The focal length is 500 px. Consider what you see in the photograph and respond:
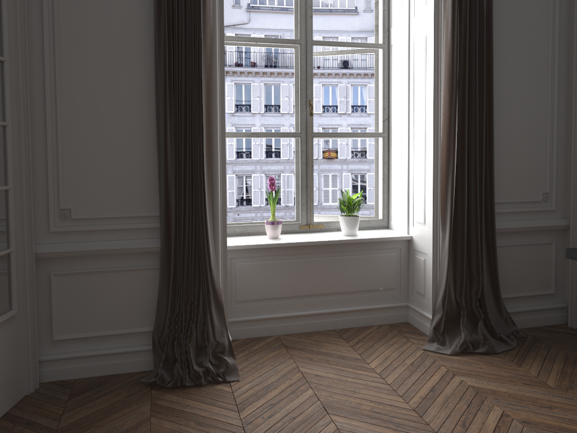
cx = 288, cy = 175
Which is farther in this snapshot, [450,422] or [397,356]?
[397,356]

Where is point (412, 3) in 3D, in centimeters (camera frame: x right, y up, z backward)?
(94, 131, -380)

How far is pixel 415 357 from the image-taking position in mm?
3263

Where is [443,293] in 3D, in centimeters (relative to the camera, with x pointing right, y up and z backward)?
(107, -81, -343)

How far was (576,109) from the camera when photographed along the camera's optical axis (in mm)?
3705

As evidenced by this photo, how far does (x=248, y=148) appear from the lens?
6816 mm

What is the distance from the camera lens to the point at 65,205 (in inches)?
116

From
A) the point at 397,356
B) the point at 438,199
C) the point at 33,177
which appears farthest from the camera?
the point at 438,199

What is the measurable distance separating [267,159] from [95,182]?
157 inches

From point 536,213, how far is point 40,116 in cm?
351

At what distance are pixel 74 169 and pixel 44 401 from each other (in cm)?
129

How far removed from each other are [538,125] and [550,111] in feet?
0.49

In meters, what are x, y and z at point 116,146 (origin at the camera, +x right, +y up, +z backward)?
(-1.04, 0.18, -3.02)

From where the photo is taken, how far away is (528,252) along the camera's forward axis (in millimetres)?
3786

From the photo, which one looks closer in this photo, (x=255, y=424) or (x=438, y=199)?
(x=255, y=424)

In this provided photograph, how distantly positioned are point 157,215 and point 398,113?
2.08 m

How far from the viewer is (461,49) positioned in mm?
3431

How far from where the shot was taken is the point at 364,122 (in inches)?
277

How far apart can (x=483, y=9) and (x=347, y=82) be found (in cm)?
357

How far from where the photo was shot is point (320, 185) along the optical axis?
7.02 metres

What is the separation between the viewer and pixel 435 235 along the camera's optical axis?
3.57 m

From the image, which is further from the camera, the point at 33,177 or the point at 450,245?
the point at 450,245

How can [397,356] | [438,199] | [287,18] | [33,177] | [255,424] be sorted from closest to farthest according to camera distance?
[255,424], [33,177], [397,356], [438,199], [287,18]
